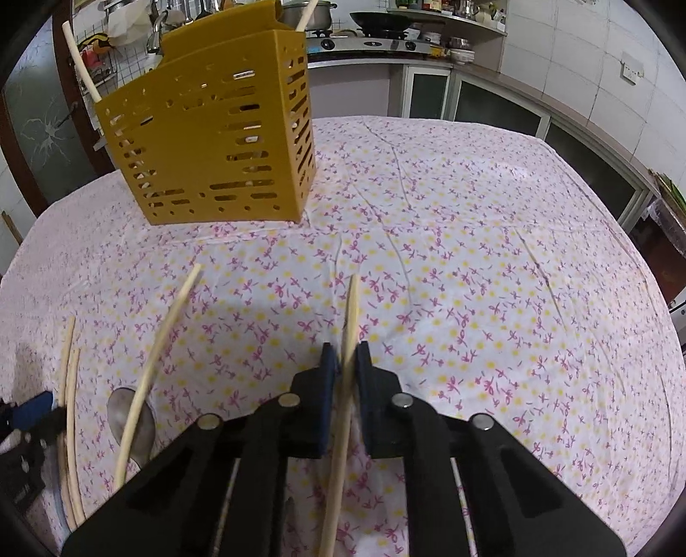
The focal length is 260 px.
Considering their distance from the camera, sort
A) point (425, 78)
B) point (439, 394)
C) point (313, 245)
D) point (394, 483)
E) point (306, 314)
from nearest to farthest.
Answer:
point (394, 483), point (439, 394), point (306, 314), point (313, 245), point (425, 78)

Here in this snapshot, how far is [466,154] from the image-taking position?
0.24 meters

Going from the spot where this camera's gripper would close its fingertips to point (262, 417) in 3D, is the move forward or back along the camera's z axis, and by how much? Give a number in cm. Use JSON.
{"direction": "back", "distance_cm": 6.1}

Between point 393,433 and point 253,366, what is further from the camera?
point 253,366

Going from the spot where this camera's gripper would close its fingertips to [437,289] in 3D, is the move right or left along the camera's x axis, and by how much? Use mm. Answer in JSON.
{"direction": "right", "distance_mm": 52}

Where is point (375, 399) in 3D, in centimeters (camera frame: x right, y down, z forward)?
(1.0, 3.9, 8.1)

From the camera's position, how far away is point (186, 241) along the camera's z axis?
174mm

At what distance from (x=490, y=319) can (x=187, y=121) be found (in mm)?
216

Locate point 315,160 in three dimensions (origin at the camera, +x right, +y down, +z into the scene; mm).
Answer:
(-25, -107, 215)

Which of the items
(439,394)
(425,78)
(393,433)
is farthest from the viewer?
(425,78)

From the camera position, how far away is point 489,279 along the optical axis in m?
0.15

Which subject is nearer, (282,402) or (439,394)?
(282,402)

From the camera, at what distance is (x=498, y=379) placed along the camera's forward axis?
11.2cm

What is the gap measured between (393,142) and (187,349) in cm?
26.3

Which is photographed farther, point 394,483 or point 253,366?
point 253,366

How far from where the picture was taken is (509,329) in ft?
0.42

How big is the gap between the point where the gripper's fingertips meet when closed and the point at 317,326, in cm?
2.1

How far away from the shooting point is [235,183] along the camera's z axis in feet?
0.52

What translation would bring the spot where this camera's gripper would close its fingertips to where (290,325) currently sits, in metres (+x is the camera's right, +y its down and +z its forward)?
(-0.029, -0.013, 0.005)

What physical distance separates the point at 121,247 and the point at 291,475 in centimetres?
23.2

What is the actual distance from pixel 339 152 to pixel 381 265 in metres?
0.14

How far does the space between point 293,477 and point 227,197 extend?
176 mm

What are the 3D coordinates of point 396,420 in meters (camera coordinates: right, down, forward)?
(0.016, 0.043, 0.073)

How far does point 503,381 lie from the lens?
0.11m

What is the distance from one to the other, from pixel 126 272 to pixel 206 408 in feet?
0.45

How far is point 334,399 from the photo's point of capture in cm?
11.0

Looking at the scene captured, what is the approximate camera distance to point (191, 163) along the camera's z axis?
14.4 centimetres
